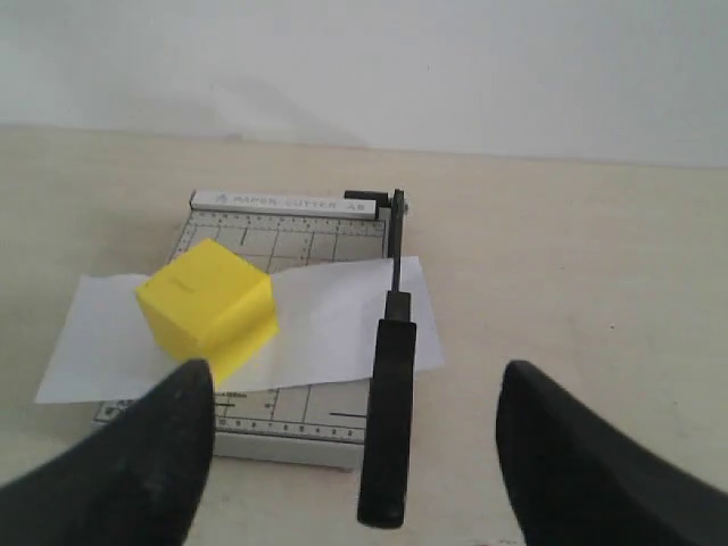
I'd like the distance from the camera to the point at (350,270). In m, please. 0.443 m
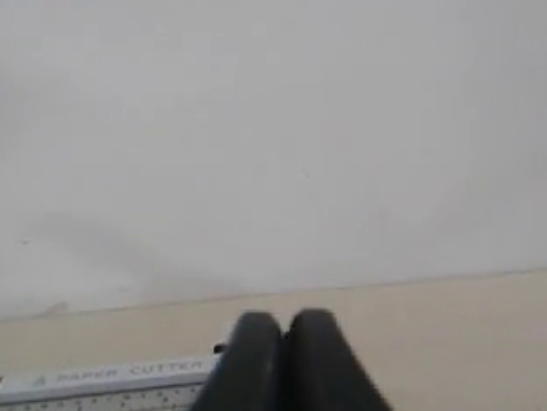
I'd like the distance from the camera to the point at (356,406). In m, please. 0.093 m
